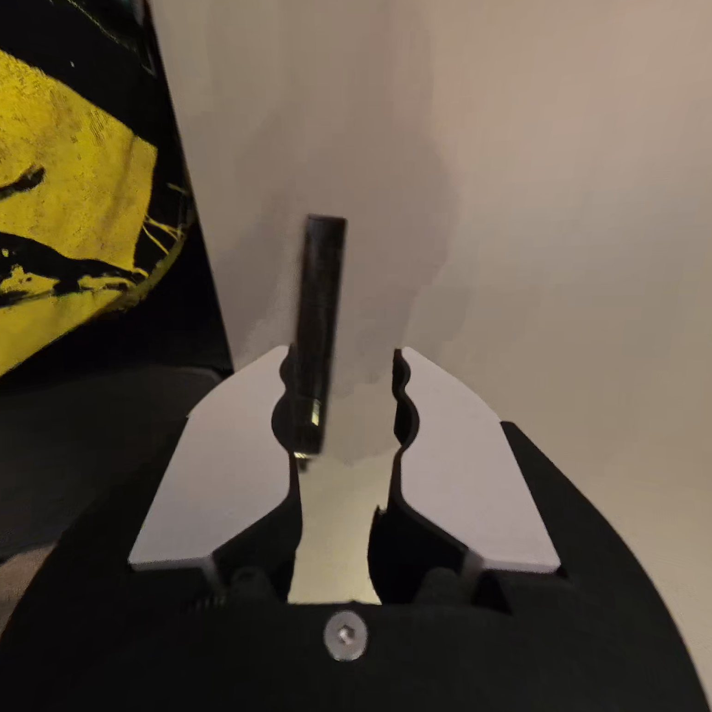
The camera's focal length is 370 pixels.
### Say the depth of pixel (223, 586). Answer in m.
Roughly 0.062 m.

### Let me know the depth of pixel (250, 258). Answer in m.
Roughly 0.195 m from the viewpoint.

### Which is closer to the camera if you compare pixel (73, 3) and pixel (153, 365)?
Going with pixel (73, 3).

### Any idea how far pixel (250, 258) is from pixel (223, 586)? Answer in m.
roughly 0.165 m

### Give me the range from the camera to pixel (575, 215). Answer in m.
The depth is 0.188 m.

